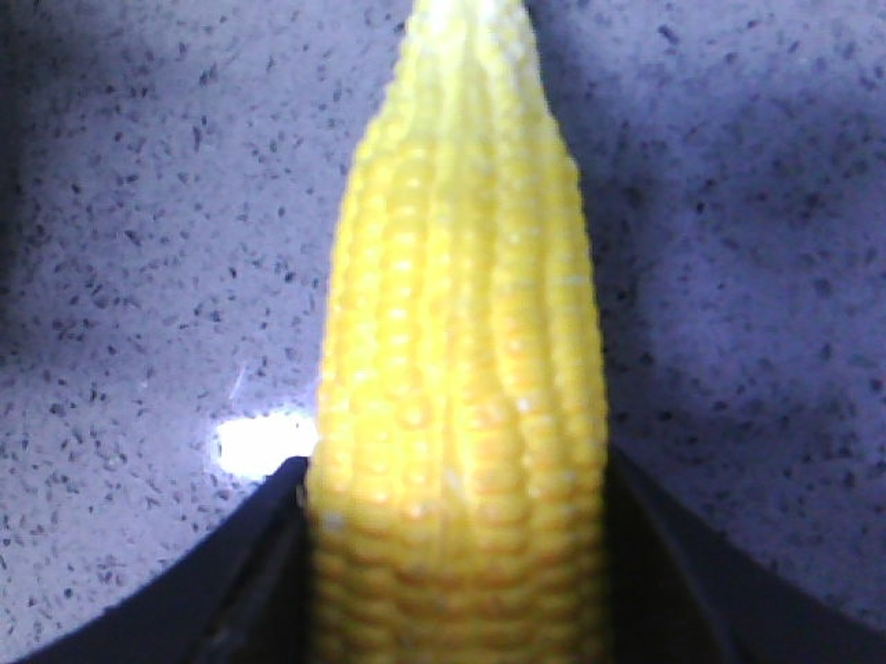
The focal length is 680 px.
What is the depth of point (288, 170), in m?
0.144
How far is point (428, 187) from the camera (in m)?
0.092
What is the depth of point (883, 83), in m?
0.122
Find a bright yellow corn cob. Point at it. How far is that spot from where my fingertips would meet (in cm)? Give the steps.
Where the fingertips would meet: pixel (456, 503), depth ≈ 11.7 cm
Bright yellow corn cob: pixel (457, 473), depth ≈ 8.4 cm
Ahead = object depth − fingertip depth = 8.4 − 11.7 = -3.3 cm
Right of the fingertips ≈ -0.1 cm
Down from the fingertips ≈ -1.3 cm
Total distance = √(ahead² + right² + down²) = √((-3.3)² + (-0.1)² + (-1.3)²) = 3.5 cm
